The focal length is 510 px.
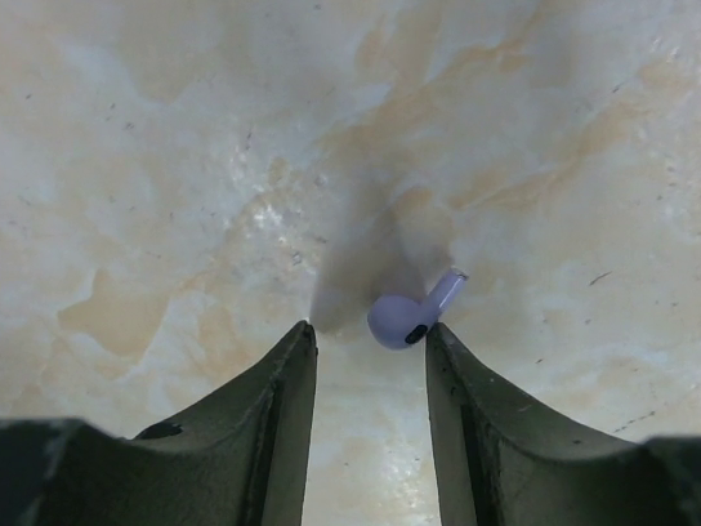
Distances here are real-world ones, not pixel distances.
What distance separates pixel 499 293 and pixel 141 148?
4.21 inches

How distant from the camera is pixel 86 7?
0.414 feet

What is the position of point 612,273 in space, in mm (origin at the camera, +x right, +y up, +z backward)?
(70, -3, -132)

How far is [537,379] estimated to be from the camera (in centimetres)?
15.0

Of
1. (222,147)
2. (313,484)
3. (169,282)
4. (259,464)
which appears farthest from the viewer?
(313,484)

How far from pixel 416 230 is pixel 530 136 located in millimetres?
37

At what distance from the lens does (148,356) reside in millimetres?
173

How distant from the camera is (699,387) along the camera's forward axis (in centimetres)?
14.2

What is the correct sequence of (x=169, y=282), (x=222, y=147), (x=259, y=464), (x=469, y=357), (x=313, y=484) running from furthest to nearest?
1. (x=313, y=484)
2. (x=169, y=282)
3. (x=222, y=147)
4. (x=469, y=357)
5. (x=259, y=464)

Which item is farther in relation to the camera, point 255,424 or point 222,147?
point 222,147

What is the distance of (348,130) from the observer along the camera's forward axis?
12.8 centimetres

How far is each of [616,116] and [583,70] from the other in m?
0.014

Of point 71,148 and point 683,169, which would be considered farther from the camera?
point 71,148

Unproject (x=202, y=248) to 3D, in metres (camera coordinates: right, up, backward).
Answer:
(-0.043, 0.004, -0.150)

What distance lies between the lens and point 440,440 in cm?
11.2

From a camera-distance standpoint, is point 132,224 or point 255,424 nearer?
point 255,424

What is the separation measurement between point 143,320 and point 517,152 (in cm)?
12.6

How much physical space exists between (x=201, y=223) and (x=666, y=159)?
0.123m

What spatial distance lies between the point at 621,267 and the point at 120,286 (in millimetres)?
149

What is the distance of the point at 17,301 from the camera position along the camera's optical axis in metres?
0.172

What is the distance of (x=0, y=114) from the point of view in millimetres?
143

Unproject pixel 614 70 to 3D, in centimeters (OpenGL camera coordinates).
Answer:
(6.0, 4.4, -11.1)

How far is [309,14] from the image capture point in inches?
4.65
